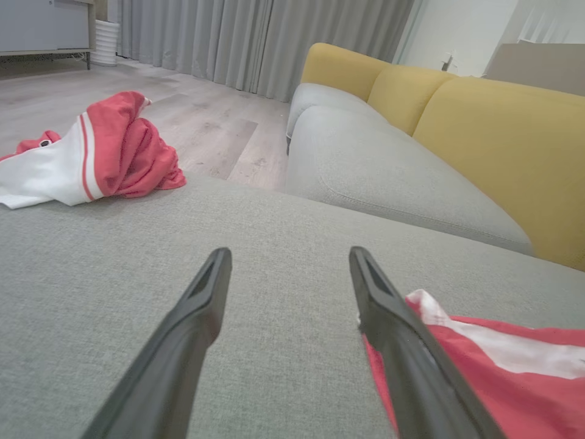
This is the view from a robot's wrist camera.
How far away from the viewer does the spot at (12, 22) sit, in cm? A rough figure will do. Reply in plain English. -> Relative to the camera, the spot at (12, 22) sits at a depth of 163 cm.
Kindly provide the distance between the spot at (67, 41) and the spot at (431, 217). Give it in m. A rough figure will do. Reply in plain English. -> Going straight from the spot at (67, 41) to the spot at (431, 217) covers 2.76 m.
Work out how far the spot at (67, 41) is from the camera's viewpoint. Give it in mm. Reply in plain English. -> From the viewpoint of this photo, the spot at (67, 41) is 2120 mm away.
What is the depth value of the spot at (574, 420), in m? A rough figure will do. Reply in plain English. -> The spot at (574, 420) is at a depth of 0.18 m.
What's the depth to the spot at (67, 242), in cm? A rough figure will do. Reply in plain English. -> From where the picture was taken, the spot at (67, 242) is about 24 cm away.
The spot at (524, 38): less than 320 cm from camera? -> Yes
